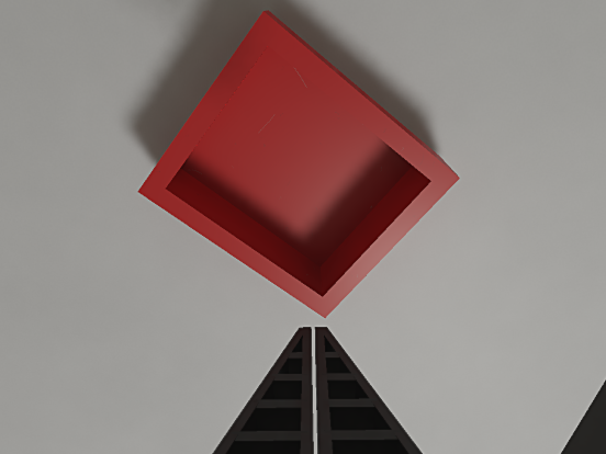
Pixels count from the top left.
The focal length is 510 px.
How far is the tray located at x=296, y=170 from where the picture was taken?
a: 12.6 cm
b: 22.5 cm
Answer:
b
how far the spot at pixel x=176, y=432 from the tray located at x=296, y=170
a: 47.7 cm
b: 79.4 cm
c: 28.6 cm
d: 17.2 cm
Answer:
d
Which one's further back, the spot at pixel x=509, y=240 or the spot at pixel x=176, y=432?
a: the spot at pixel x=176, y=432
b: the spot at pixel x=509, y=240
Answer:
a
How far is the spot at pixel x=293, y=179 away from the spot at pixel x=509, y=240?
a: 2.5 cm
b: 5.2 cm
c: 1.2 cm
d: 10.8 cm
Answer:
d
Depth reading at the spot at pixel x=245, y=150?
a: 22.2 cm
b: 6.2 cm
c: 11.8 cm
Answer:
a
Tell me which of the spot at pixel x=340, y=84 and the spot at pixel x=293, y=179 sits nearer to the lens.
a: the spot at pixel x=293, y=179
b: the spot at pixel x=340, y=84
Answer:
b
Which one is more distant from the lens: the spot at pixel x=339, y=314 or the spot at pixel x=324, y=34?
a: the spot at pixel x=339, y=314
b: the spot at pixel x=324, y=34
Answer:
a
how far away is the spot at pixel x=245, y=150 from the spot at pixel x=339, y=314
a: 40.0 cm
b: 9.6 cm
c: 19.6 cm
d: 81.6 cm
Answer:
b
